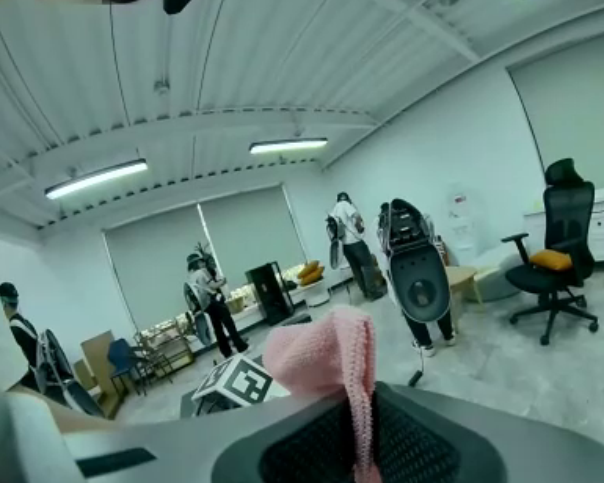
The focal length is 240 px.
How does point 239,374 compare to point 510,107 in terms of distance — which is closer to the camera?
point 239,374

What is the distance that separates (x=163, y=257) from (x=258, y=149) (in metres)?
2.371

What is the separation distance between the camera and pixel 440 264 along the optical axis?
49.86 inches

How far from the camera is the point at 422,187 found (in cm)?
326.1

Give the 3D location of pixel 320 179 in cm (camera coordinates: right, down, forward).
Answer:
(37.5, -133.8, 509.2)

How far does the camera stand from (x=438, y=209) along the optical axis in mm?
3095

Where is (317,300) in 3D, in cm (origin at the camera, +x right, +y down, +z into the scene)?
(25.8, 104.7, 415.8)

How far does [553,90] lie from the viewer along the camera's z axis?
1.469 metres

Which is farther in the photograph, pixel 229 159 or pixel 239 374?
pixel 229 159

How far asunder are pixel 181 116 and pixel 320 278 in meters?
3.173

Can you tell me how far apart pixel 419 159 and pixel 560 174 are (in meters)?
2.344

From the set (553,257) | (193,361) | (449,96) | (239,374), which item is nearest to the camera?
(239,374)

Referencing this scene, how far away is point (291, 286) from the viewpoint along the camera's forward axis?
4376 mm

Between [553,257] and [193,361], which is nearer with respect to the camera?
[553,257]

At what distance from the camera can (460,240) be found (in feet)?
8.626

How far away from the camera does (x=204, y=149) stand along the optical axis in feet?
10.801

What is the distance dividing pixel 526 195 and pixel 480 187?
0.603m

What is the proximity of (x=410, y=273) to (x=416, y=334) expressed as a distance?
560mm

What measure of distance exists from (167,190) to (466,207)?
4.563 metres

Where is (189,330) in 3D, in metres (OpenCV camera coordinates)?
(-1.919, 1.403, 3.765)

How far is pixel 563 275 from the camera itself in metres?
0.884

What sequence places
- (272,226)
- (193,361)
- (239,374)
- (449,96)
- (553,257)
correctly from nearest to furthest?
(239,374) < (553,257) < (449,96) < (193,361) < (272,226)

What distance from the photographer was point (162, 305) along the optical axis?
373.8cm
